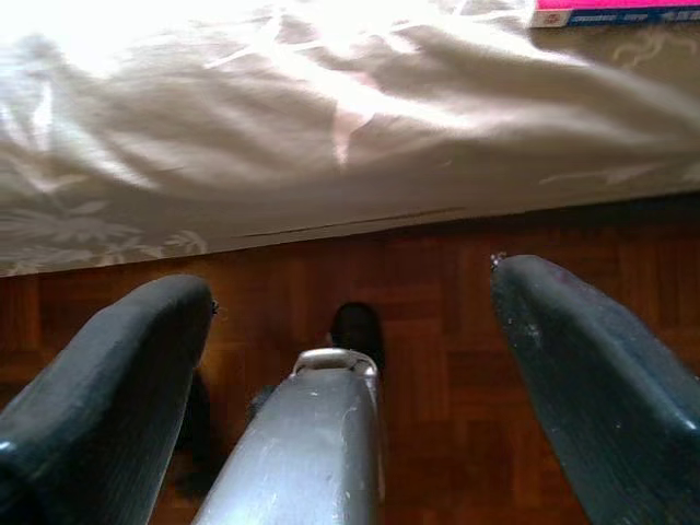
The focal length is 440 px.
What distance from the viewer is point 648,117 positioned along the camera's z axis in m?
0.249

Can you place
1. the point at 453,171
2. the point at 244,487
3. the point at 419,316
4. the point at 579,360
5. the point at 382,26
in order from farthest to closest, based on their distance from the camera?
the point at 419,316 > the point at 453,171 > the point at 382,26 > the point at 244,487 > the point at 579,360

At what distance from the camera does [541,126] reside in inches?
9.99

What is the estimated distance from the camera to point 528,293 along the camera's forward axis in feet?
0.280

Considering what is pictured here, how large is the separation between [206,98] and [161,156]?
2.11 inches

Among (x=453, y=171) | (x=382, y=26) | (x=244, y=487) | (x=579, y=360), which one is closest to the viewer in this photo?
(x=579, y=360)

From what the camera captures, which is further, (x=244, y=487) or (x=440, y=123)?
(x=440, y=123)

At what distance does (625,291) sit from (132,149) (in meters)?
0.702

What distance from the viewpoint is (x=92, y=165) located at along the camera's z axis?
29.4 centimetres

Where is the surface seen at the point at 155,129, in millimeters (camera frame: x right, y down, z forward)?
(-119, -83, 274)

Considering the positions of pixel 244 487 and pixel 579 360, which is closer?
pixel 579 360

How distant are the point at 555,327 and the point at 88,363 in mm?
75

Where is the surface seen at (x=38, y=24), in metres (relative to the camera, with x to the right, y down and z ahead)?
(-0.181, -0.141, 0.259)

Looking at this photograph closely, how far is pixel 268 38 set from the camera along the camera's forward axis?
0.804 ft

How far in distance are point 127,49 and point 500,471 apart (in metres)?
0.732

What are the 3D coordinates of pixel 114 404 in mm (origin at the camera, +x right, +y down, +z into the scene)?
(-32, 20, 61)

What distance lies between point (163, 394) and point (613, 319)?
76mm

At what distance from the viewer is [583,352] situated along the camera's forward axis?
0.225ft

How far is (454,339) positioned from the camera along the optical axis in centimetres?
68.0

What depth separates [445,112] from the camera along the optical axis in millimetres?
252

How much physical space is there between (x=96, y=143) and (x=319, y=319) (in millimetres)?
467

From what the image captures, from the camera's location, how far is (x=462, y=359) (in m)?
0.680

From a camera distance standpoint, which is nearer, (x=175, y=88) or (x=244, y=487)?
(x=244, y=487)
